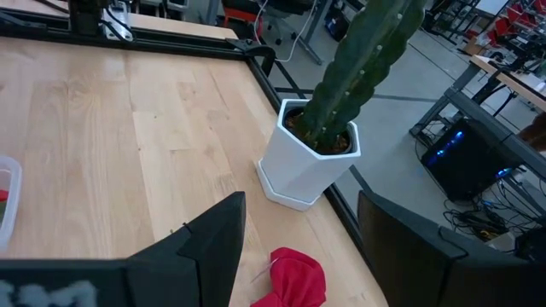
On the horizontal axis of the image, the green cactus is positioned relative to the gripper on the right.
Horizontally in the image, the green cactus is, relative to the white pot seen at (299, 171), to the right.
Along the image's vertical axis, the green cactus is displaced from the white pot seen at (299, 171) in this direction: up.
